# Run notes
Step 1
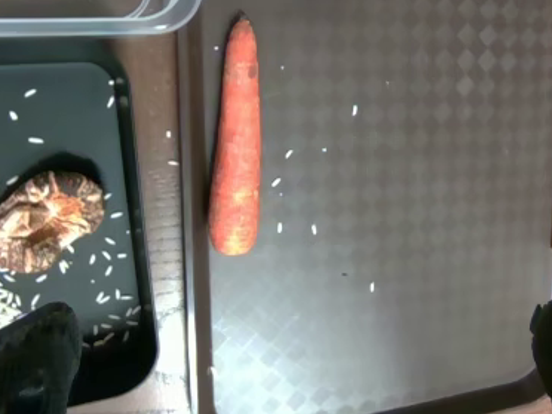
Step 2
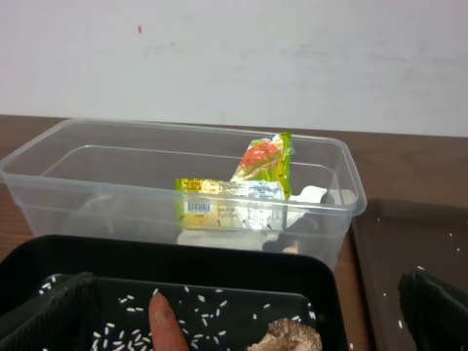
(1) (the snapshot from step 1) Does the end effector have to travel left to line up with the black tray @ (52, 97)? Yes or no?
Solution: yes
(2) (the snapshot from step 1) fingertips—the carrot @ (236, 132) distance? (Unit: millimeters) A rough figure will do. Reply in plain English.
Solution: 192 mm away.
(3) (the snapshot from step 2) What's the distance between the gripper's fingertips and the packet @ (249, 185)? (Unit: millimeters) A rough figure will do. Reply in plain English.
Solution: I estimate 231 mm.
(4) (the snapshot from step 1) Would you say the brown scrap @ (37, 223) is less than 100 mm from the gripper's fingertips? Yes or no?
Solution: no
